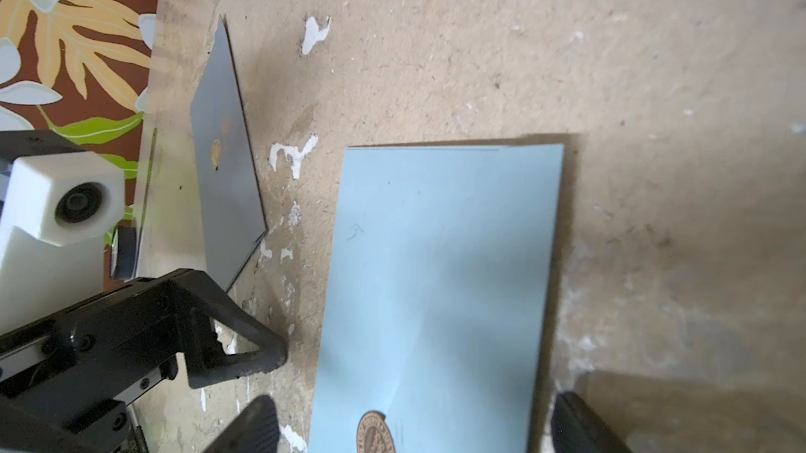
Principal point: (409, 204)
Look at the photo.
> Could you work out the 3D offset from the gripper's fingertips to the blue envelope? Three numbers please, in centimetres, along the camera axes: x right, y down, z forward.
(1.1, -4.7, 3.6)
